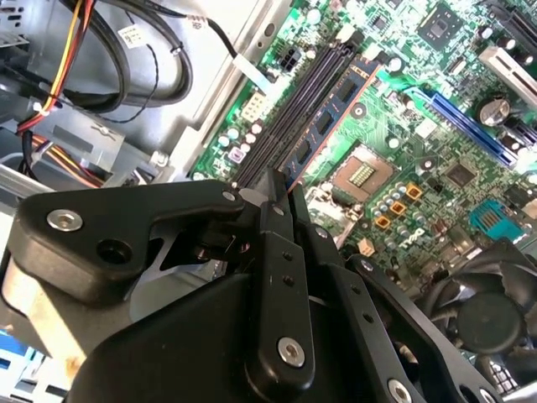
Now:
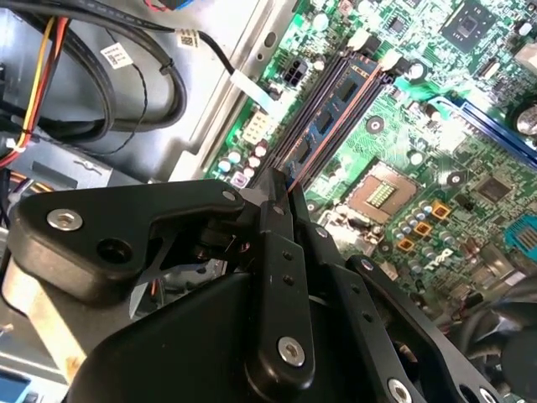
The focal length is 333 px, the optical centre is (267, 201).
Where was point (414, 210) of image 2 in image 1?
[391, 190]
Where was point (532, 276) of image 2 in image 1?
[488, 249]
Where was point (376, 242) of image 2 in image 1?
[356, 218]
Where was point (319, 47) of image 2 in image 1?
[312, 39]
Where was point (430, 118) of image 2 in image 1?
[406, 107]
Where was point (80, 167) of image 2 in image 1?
[96, 132]
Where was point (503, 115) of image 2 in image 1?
[469, 108]
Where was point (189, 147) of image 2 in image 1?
[192, 123]
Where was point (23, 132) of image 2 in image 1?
[50, 96]
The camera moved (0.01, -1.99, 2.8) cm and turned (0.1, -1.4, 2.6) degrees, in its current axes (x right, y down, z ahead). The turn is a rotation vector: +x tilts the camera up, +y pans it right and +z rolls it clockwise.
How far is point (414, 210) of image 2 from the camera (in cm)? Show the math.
Same point in image 1: (391, 190)
Lens distortion: small
Without the rotation = (391, 190) rotated by (-0.1, 1.4, -2.6) degrees = (400, 185)
Parallax in y = 185 − 210 = -25 px
Pixels from centre = 185 − 201 = -16 px
Depth = (focal length × move down − pixels from centre × move ahead) / parallax = (333 × (-1.99) − (-16) × 2.8) / (-25) = (-662.67 − (-44.8)) / (-25) = -617.87 / (-25) = 24.7 cm
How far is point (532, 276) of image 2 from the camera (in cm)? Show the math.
Same point in image 1: (488, 249)
Lens distortion: small
Without the rotation = (488, 249) rotated by (-0.1, 1.4, -2.6) degrees = (502, 240)
Parallax in y = 240 − 276 = -36 px
Pixels from centre = 240 − 201 = 39 px
Depth = (focal length × move down − pixels from centre × move ahead) / parallax = (333 × (-1.99) − 39 × 2.8) / (-36) = (-662.67 − 109.2) / (-36) = -771.87 / (-36) = 21.4 cm
